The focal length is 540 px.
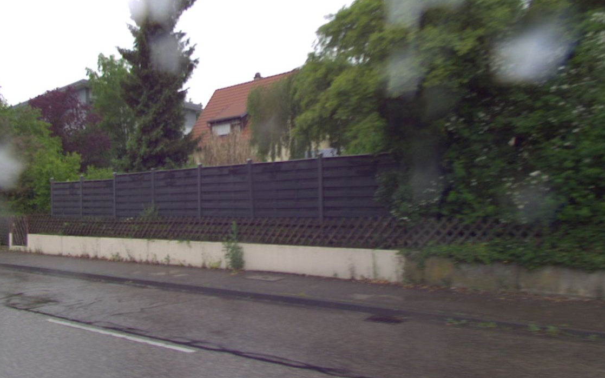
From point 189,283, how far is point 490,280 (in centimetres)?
541

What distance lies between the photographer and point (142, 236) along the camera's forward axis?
1412 cm

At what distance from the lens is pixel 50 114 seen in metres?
32.4

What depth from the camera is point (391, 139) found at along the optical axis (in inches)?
404

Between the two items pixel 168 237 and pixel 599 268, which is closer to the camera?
pixel 599 268

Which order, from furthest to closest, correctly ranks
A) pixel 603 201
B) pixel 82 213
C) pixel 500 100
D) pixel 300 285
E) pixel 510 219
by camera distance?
pixel 82 213 > pixel 300 285 > pixel 500 100 > pixel 510 219 > pixel 603 201

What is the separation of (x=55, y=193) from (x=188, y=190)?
6863 millimetres

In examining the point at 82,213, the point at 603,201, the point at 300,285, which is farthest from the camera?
the point at 82,213

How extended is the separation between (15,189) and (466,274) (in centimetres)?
1788

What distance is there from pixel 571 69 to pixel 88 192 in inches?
545

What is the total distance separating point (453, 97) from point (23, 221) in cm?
1609

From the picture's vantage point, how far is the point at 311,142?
50.0 feet

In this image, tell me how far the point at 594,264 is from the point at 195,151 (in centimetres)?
1297

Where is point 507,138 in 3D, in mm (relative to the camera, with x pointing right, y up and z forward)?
(3330, 792, 9574)

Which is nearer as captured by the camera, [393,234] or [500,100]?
[500,100]

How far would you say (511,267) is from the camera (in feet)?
29.8

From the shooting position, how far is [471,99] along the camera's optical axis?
969 centimetres

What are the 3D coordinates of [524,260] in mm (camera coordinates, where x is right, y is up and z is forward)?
(3386, -1090, 8954)

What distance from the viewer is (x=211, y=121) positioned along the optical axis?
3875 centimetres

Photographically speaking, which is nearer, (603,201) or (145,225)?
(603,201)

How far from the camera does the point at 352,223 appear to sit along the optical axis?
1059cm

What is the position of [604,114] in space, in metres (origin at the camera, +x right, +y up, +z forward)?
(4.13, 0.99, 8.28)

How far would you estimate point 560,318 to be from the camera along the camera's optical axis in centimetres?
868
